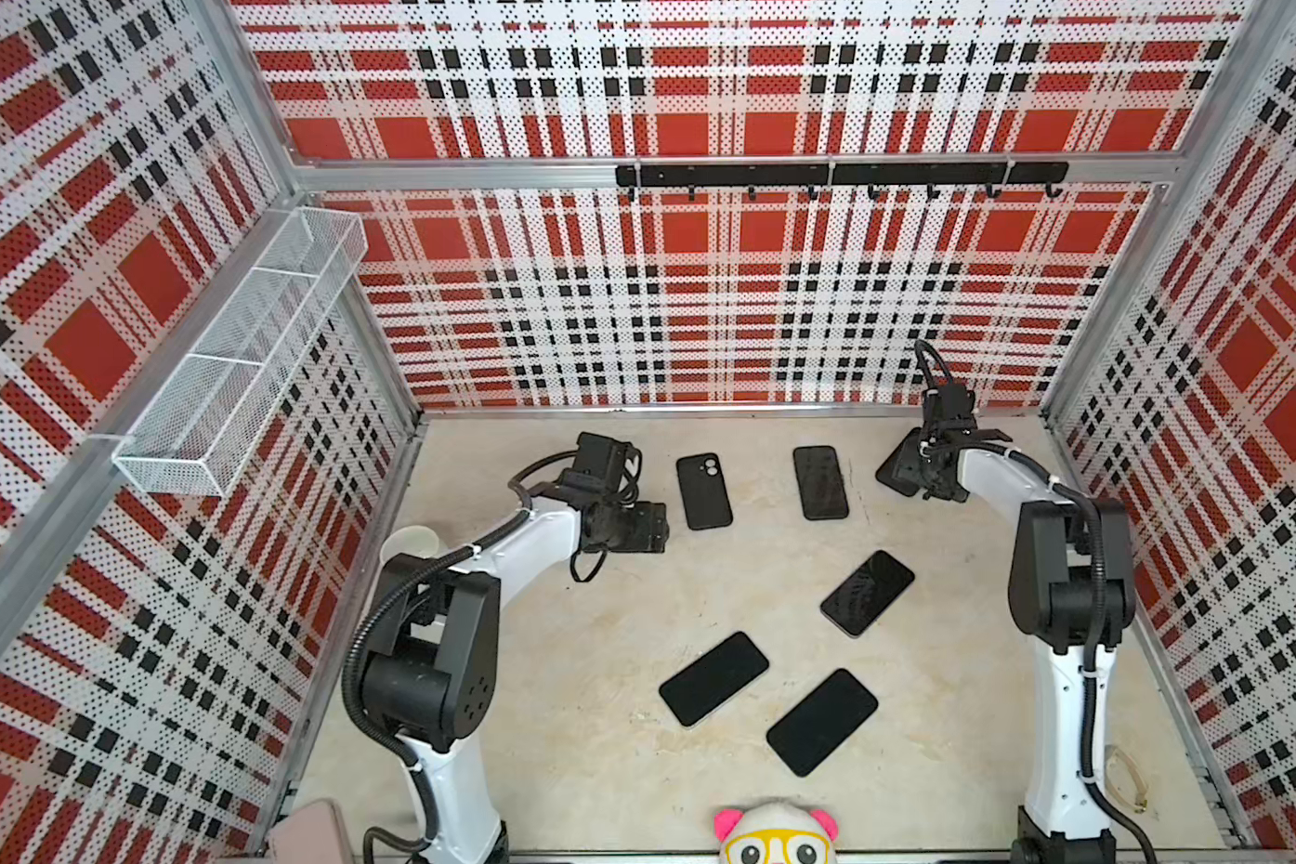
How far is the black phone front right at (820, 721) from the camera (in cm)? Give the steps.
Edge pixels: (782, 759), (859, 683)
True size ~ 14.2 cm
Size in pixels = sqrt((859 - 782)**2 + (759 - 683)**2) = 108 px
Focal length ~ 680 px
Distance from the camera = focal length * true size / size in pixels = 680 * 14.2 / 108 = 89.4 cm
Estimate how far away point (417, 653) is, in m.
0.52
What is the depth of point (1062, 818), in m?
0.65
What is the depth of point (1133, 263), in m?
1.01
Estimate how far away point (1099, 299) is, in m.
1.08
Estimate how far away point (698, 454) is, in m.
1.16
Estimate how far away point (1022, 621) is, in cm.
65.1
